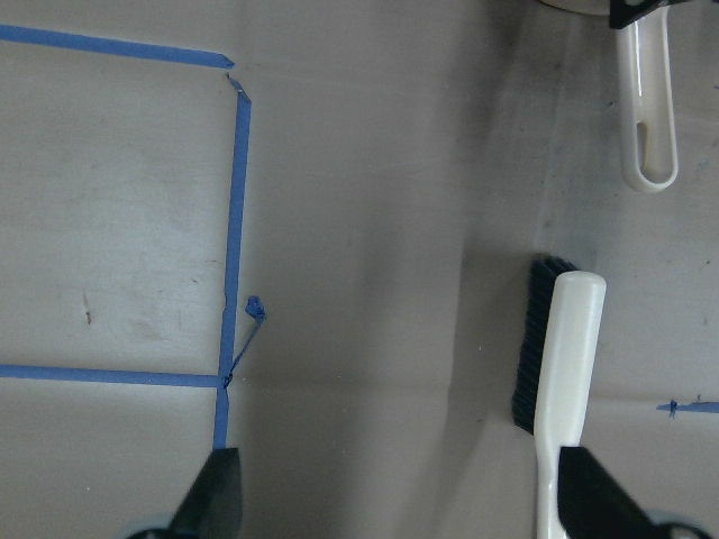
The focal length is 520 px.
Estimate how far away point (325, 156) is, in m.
0.390
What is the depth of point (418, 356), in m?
0.423
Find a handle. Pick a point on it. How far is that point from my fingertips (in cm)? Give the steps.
Where the fingertips would meet: at (402, 458), depth ≈ 16.0 cm
Handle: at (578, 298), depth ≈ 37.2 cm
Ahead = object depth − fingertip depth = 37.2 − 16.0 = 21.2 cm
Right of the fingertips ≈ 14.1 cm
Down from the fingertips ≈ -3.8 cm
Total distance = √(ahead² + right² + down²) = √(21.2² + 14.1² + (-3.8)²) = 25.7 cm
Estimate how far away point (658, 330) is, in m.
0.446
